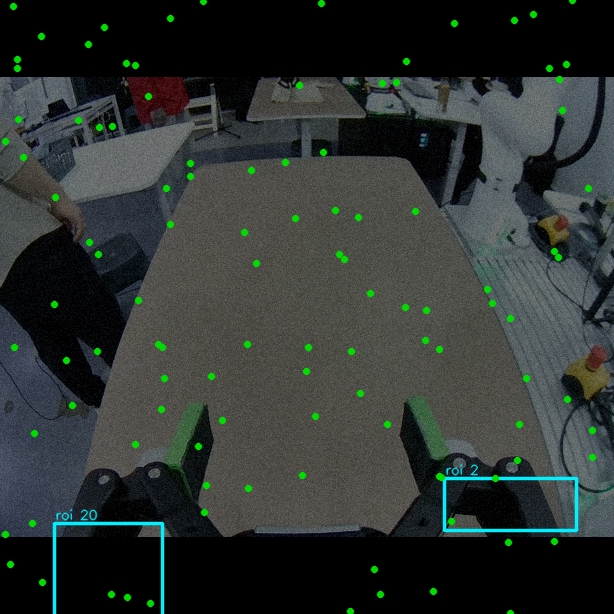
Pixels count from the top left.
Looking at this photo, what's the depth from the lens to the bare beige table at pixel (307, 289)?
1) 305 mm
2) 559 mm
2)
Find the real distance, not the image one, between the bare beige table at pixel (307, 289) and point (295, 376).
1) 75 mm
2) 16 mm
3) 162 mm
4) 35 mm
3)
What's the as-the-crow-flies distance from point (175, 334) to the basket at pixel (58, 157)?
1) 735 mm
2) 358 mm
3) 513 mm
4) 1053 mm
4)
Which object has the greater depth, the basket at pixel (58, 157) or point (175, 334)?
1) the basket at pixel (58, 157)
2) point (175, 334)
1)
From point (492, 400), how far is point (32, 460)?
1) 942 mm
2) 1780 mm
2)
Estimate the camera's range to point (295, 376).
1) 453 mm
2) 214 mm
1)
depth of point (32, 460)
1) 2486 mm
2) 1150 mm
2)
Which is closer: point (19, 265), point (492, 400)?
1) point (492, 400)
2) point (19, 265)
1)
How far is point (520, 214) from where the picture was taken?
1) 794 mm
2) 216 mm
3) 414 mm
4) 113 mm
1)
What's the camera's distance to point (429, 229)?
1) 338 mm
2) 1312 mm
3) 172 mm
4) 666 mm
4)
